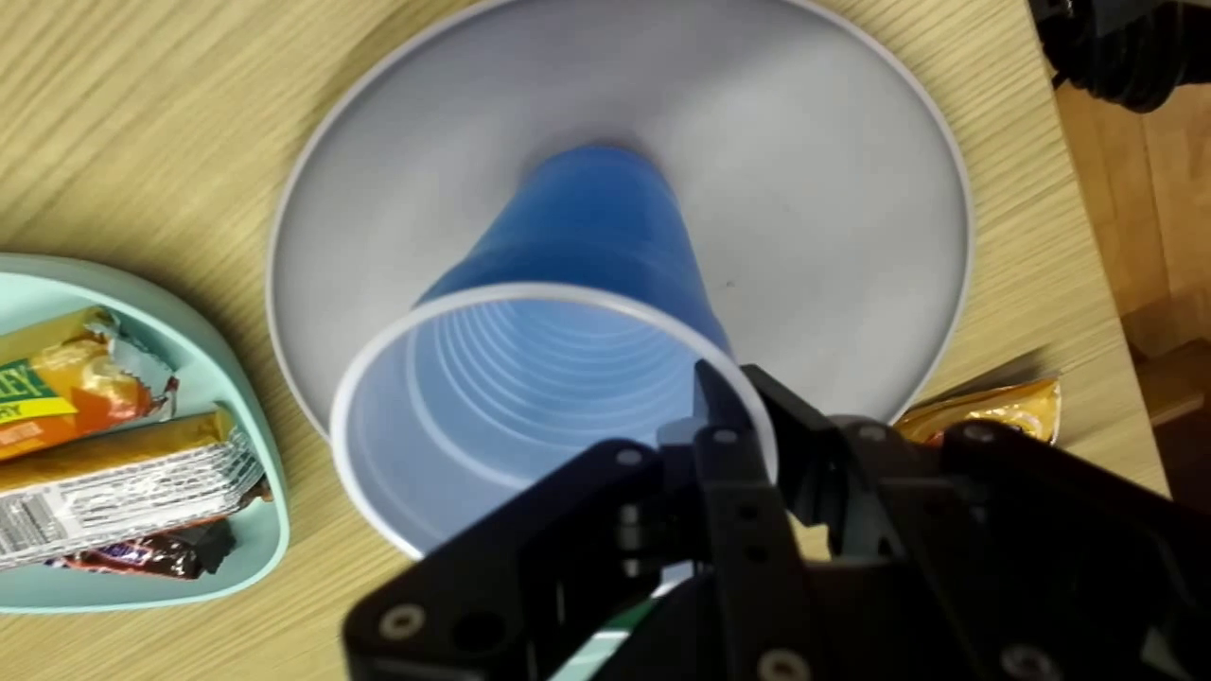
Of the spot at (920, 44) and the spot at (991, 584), the spot at (991, 584) is higher.
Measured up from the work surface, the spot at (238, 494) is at 3 centimetres.
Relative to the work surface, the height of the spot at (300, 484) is 0 centimetres.
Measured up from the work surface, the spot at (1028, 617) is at 19 centimetres.
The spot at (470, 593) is 17 centimetres above the work surface.
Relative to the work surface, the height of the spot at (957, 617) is 19 centimetres.
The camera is 22 centimetres above the work surface.
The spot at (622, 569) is 16 centimetres above the work surface.
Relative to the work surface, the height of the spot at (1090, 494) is 16 centimetres.
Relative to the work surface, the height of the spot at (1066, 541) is 17 centimetres.
